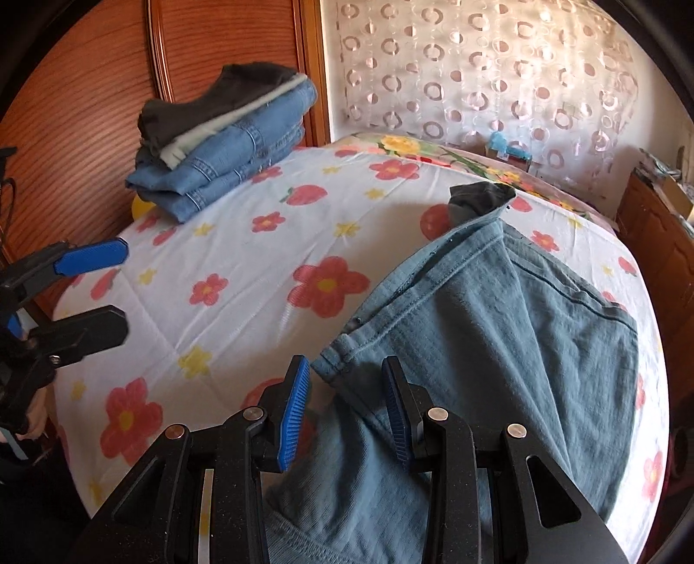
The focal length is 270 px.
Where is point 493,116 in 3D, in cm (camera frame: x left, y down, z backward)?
(-99.5, -122.7, -135.4)

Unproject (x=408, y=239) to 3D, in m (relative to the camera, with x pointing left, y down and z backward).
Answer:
(-0.058, -0.054, -0.244)

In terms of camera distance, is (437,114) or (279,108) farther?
(437,114)

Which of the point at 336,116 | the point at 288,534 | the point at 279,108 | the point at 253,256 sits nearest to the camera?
the point at 288,534

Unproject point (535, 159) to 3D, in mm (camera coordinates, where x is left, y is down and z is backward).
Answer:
(-1293, -956, -1373)

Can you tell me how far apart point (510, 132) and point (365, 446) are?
6.725 ft

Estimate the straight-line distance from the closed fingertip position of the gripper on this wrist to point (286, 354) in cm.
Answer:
5.8

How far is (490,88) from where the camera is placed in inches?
48.20

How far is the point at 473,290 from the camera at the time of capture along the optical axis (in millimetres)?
165

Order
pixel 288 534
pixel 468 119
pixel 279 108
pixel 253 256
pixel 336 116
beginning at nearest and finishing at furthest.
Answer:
pixel 288 534 < pixel 253 256 < pixel 279 108 < pixel 468 119 < pixel 336 116

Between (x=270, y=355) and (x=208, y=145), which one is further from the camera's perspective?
(x=208, y=145)

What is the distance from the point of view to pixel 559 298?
0.587 feet

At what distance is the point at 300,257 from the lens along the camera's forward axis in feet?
0.78

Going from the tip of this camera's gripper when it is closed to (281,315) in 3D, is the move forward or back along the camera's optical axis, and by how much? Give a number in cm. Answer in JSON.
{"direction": "forward", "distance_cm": 6.6}

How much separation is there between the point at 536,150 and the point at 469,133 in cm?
49.9

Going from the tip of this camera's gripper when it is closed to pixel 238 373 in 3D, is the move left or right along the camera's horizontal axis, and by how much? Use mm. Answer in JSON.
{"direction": "left", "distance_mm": 69}

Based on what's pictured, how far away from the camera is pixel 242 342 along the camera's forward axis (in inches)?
7.13

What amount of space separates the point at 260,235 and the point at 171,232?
0.447 ft

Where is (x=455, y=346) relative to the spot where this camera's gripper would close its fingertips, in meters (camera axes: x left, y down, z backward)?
(-0.061, -0.010, -0.018)

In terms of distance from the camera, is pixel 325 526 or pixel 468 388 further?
pixel 468 388

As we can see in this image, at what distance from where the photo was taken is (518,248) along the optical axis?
0.21 m

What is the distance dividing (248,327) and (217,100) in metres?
0.30

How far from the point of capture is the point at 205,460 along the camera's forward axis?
67 millimetres

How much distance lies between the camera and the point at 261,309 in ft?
0.66

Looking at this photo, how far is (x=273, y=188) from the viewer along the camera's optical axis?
32.7 cm

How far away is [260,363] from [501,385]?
0.14m

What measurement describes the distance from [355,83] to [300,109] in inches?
75.36
